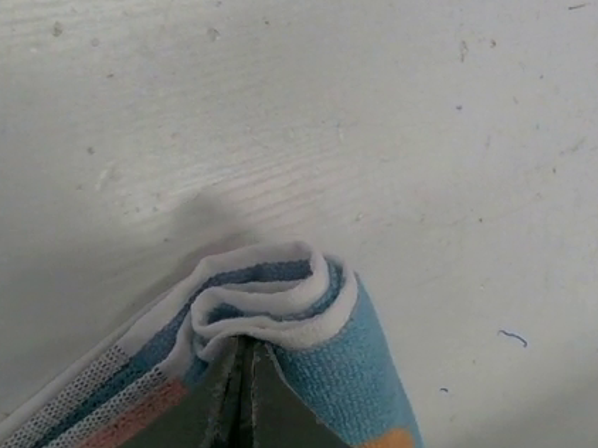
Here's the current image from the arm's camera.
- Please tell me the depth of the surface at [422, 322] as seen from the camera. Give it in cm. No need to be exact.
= 23
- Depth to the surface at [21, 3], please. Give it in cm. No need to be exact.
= 13
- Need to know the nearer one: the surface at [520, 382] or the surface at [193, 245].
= surface at [193, 245]
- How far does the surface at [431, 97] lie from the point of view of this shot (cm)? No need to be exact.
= 20
